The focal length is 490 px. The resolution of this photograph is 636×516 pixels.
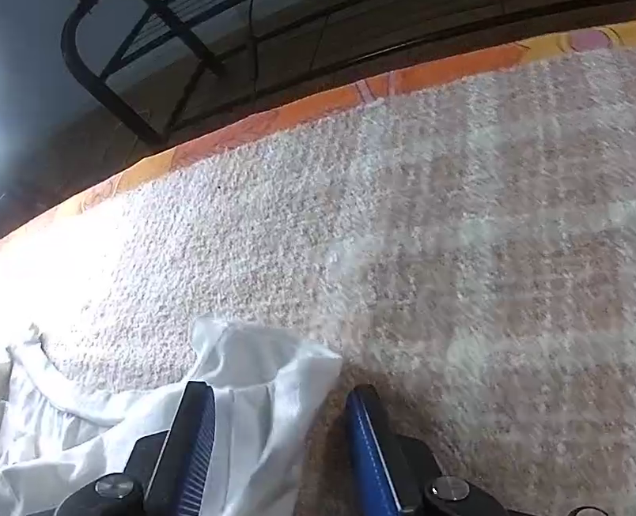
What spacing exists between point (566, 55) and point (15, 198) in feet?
1.664

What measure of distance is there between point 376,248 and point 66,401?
0.158 m

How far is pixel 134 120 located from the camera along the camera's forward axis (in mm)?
917

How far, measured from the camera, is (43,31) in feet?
4.190

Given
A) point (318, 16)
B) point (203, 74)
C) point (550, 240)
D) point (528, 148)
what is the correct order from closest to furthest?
point (550, 240) → point (528, 148) → point (318, 16) → point (203, 74)

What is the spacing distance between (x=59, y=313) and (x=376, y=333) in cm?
20.2

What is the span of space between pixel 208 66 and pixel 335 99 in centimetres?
96.2

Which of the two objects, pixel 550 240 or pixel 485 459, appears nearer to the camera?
pixel 485 459

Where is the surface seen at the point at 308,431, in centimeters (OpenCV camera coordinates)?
(-0.2, 4.4, 12.0)

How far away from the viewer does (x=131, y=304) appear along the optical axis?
0.215m

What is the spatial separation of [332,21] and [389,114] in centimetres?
87.7

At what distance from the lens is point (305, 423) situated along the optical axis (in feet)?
0.392

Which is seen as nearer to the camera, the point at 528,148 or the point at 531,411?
the point at 531,411

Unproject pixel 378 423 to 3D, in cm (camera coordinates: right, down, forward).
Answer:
(1.3, 3.5, 10.0)

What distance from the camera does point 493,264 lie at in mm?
130

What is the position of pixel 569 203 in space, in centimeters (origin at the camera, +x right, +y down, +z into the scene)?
(7.3, -1.6, 12.6)

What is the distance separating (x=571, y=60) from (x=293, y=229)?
0.410ft

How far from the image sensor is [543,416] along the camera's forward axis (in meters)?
0.101

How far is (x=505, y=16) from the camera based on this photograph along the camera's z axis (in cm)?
67.5

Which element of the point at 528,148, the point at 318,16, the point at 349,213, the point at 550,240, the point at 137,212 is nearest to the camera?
the point at 550,240

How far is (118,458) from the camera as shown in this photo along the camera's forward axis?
0.509ft

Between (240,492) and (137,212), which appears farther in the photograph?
(137,212)

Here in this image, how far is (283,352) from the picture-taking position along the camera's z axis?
14.1 cm
